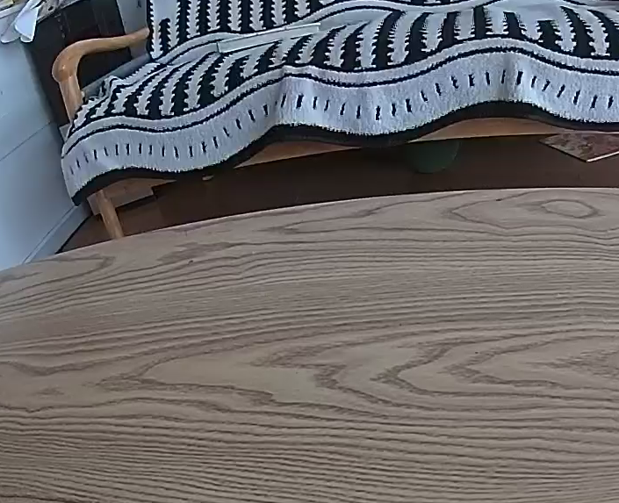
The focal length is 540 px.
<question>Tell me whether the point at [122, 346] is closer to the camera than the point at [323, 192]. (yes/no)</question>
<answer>Yes</answer>
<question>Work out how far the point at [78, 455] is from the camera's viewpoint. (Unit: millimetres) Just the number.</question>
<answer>292</answer>
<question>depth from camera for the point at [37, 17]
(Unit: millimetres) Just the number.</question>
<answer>1476</answer>
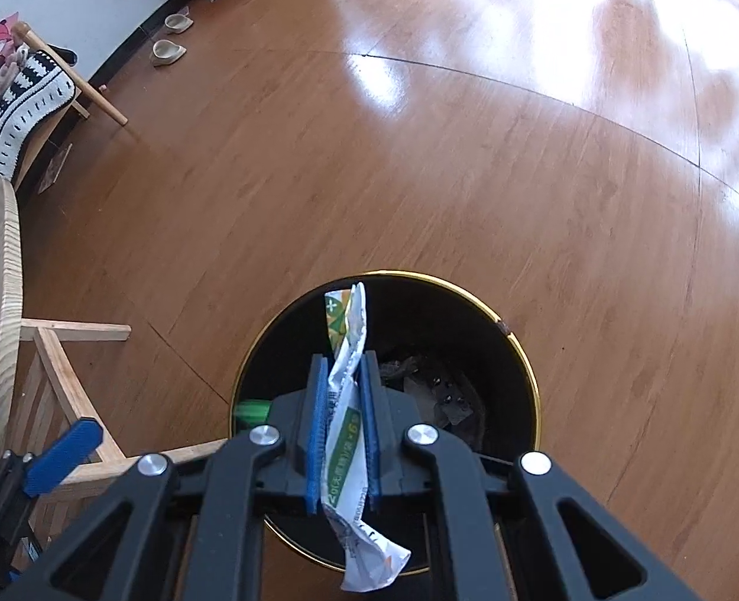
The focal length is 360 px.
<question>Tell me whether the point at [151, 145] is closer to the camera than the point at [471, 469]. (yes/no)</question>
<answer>No</answer>
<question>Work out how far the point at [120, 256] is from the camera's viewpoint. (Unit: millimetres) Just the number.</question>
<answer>772</answer>
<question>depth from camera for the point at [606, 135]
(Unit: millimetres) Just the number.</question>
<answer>528</answer>
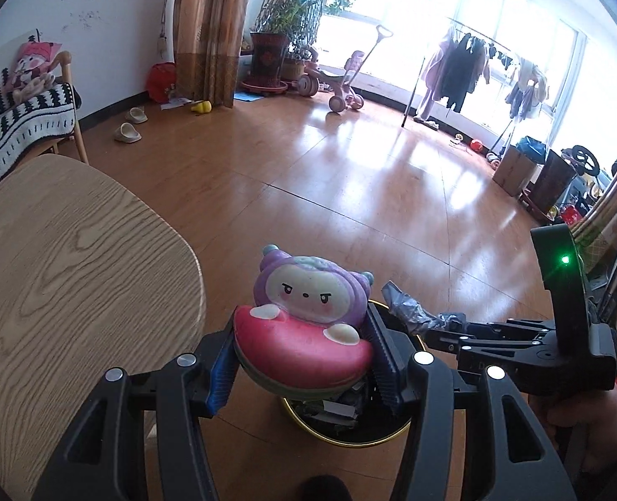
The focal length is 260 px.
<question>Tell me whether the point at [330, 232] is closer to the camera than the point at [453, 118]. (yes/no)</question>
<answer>Yes</answer>
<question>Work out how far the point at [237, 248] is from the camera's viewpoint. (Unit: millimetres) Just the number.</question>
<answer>773</answer>
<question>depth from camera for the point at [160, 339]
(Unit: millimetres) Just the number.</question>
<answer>138</answer>
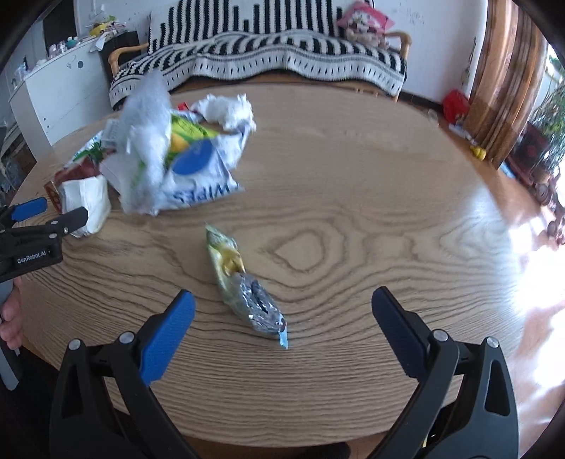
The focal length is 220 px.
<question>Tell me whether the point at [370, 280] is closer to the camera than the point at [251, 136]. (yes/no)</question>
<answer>Yes</answer>
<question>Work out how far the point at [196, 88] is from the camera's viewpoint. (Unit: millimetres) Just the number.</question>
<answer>846</answer>
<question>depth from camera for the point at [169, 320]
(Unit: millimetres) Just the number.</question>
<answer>78</answer>
